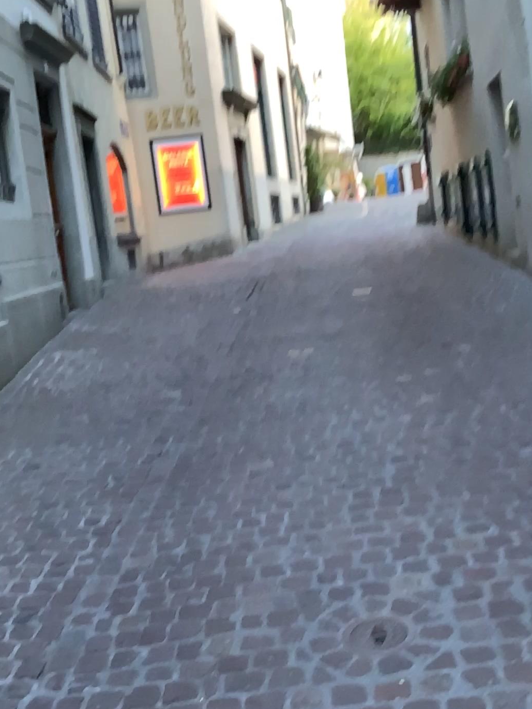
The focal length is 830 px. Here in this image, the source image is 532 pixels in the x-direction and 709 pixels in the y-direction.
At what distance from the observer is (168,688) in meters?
2.21

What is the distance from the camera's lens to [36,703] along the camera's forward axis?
2.24m

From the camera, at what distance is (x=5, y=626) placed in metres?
2.64

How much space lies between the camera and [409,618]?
2316mm

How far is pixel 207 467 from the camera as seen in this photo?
3.75 metres

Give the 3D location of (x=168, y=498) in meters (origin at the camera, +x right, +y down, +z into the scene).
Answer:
(-0.41, 0.60, 3.48)

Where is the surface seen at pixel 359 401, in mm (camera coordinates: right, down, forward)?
(480, 244, 4298)

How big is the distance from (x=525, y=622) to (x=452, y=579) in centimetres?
30

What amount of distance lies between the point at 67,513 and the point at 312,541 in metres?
1.15

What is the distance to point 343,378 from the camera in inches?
187

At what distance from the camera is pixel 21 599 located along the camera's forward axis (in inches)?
110

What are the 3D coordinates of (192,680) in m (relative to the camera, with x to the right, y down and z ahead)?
(-0.20, 0.87, 2.22)

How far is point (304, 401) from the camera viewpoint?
447 cm

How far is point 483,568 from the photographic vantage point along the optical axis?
2.50 metres
